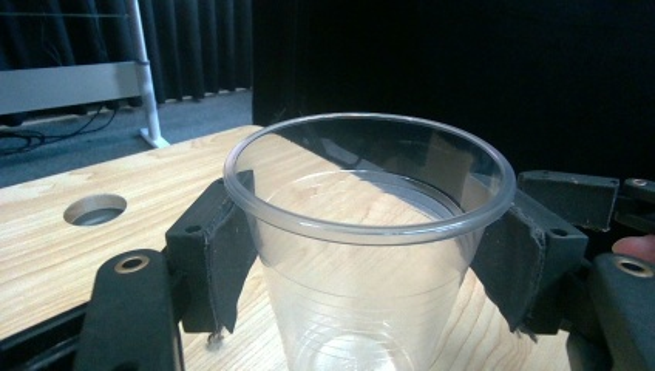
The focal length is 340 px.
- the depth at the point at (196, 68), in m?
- 2.121 metres.
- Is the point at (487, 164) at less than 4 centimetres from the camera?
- No.
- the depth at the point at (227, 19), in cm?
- 213.6 centimetres.
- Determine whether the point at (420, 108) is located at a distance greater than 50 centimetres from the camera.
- Yes.
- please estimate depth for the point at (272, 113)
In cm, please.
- 146.4 centimetres.
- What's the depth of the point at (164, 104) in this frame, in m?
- 2.100 metres.
